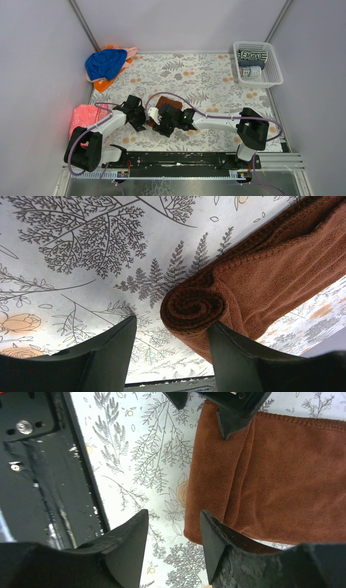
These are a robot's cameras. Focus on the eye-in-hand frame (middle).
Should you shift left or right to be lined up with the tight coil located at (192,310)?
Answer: For alignment with the tight coil located at (192,310), the direction of travel is right.
